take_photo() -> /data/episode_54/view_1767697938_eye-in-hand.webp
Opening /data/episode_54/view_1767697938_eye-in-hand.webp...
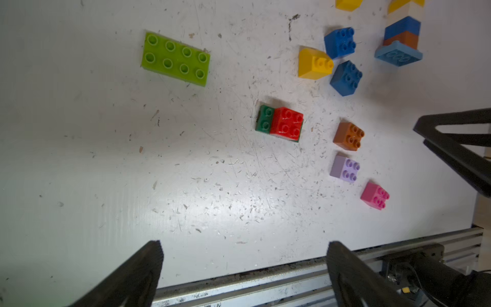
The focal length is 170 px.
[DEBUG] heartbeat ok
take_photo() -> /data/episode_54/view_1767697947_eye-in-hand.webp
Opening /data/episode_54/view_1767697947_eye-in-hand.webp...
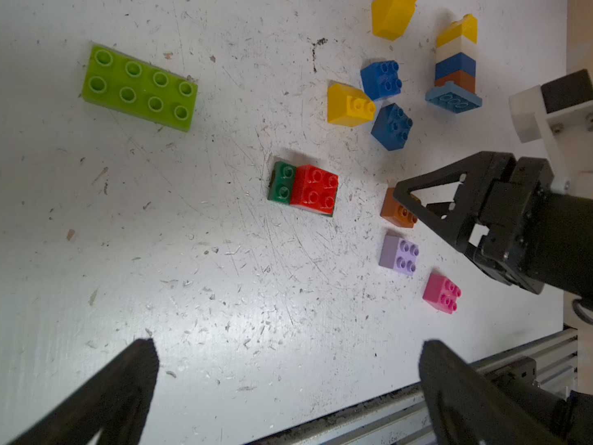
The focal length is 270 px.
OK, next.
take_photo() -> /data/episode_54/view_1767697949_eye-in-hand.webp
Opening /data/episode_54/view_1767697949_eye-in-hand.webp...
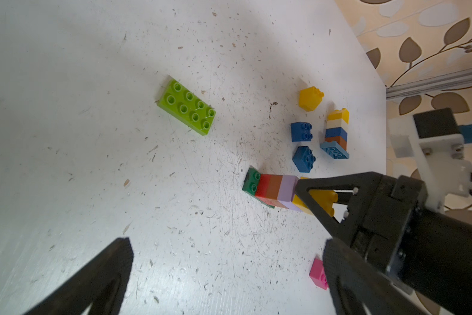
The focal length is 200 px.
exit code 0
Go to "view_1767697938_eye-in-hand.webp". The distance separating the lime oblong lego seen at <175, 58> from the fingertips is 0.177 metres.
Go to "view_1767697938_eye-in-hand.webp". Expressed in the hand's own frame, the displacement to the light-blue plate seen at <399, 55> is 0.241 metres to the right, 0.097 metres up and 0.240 metres forward.
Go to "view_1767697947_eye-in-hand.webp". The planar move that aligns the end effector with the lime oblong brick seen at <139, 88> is 0.095 metres to the left and 0.068 metres up.
